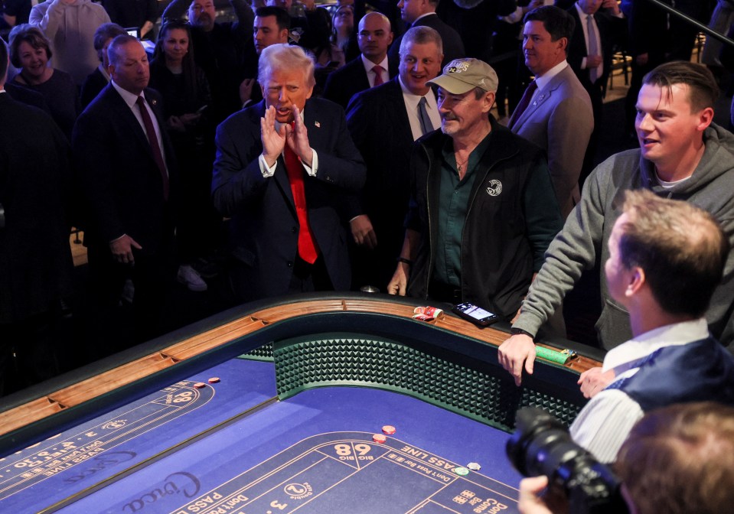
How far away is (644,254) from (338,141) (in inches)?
82.4

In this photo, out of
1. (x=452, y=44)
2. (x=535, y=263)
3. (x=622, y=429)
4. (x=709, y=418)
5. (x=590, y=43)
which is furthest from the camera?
(x=590, y=43)

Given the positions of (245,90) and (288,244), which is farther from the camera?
(245,90)

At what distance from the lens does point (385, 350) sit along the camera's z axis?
2631 millimetres

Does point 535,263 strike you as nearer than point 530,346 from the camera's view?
No

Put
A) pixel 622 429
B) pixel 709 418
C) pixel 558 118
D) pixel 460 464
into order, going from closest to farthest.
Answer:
pixel 709 418
pixel 622 429
pixel 460 464
pixel 558 118

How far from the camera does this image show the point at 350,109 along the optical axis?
4117 mm

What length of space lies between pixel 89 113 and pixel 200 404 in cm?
189

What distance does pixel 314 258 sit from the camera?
3.26m

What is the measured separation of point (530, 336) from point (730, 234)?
0.60 metres

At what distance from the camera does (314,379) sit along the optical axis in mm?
2629

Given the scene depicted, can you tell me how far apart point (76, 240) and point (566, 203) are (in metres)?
3.64

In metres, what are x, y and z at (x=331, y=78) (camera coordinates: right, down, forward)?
(-0.21, -1.05, 4.88)

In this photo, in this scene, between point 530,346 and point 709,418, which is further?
point 530,346

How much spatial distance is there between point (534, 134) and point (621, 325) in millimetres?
1686

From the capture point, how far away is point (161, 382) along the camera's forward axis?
2305mm

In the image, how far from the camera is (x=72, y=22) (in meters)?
5.83

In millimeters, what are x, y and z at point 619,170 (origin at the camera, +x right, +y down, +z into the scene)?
(728, -248, 2391)

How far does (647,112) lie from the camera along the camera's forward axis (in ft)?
7.32

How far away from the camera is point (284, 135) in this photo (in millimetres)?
3117

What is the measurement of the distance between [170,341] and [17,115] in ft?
4.50

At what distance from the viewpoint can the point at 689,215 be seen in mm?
1455

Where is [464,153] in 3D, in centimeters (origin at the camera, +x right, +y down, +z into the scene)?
(35, -37, 295)
